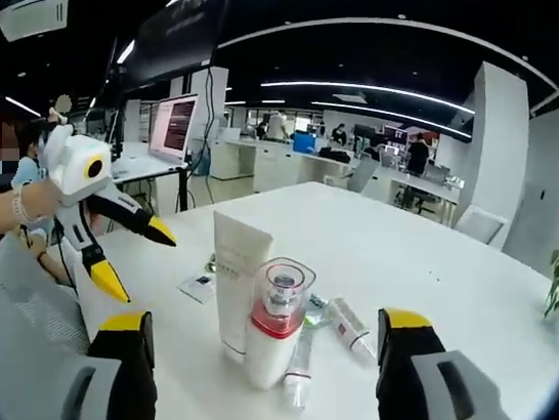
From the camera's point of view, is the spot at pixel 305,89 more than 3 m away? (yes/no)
yes
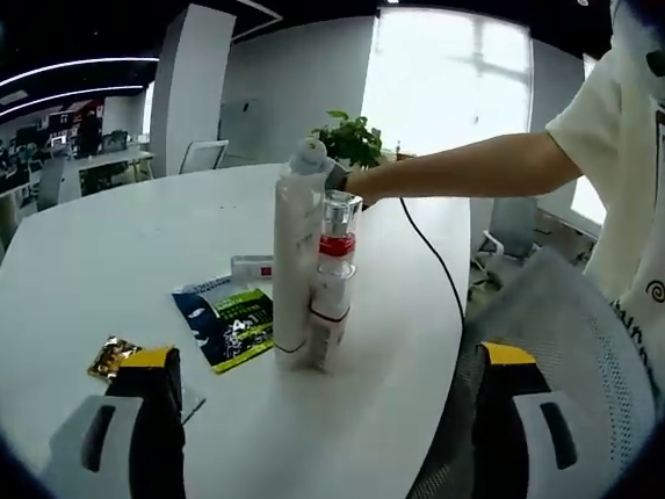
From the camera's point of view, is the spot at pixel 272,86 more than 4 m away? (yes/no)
no
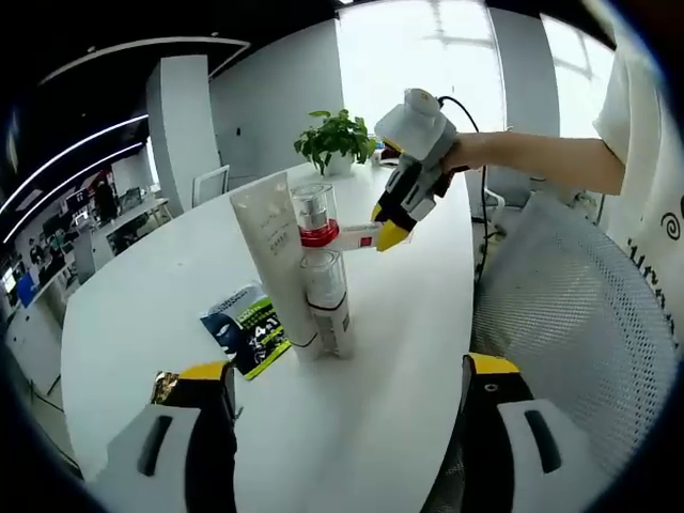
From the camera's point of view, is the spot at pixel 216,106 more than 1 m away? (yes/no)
yes
